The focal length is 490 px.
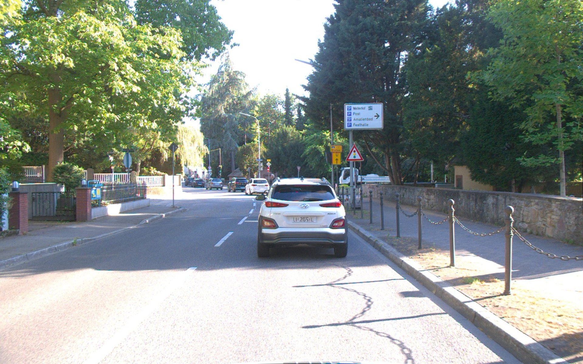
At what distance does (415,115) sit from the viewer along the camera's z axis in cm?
2241

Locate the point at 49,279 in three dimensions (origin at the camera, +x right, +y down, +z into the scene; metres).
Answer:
(-4.04, 1.57, 8.02)

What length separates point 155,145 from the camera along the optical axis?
1863 inches

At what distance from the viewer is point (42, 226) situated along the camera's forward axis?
16823 mm

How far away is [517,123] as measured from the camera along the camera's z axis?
16.6 meters

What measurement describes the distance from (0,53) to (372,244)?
10921 millimetres

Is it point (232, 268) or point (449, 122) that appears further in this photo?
point (449, 122)

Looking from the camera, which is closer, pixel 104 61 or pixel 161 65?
pixel 104 61

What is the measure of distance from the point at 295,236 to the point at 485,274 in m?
3.46

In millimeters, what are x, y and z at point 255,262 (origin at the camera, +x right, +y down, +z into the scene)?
(-769, 1496, 9187)

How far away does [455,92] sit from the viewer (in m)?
23.5

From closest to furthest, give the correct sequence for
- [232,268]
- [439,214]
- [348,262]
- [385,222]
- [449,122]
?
1. [232,268]
2. [348,262]
3. [385,222]
4. [439,214]
5. [449,122]

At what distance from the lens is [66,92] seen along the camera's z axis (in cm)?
2359

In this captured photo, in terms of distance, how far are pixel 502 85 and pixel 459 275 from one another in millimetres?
11508

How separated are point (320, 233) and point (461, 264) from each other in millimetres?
2574

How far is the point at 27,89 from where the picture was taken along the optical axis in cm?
2304

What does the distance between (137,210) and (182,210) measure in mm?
2329

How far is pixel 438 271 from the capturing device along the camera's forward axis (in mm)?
7711

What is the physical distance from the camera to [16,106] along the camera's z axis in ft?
57.9

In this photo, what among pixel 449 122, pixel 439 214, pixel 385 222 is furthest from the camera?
pixel 449 122

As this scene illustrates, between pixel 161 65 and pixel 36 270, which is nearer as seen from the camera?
pixel 36 270

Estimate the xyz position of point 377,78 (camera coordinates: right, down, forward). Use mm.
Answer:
(5100, -6013, 30815)

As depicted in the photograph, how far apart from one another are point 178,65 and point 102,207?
642cm
